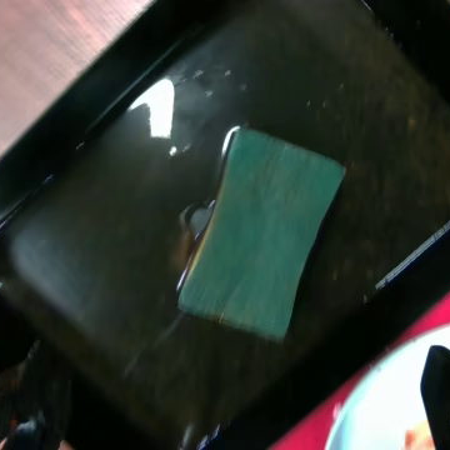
Operator check: the green sponge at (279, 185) left or right of TCP?
A) left
B) right

B)

wrist camera vertical offset from the gripper axis to the green sponge
In millimeters, please.

4 mm up.

Up or down from the gripper's aim in the wrist cam: how far to the black tray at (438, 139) (millimeters)?

18 mm up.

how far is the black tray off the gripper centerline, left or right?
A) 105 mm right
B) 105 mm left

A)

Forward distance along the tool axis, fingertips to the green sponge?
A) 164 mm
B) 113 mm

B)

what's the forward distance to the black tray from the fingertips along the gripper's axis
A) 37 mm
B) 93 mm
C) 148 mm
D) 58 mm

C)

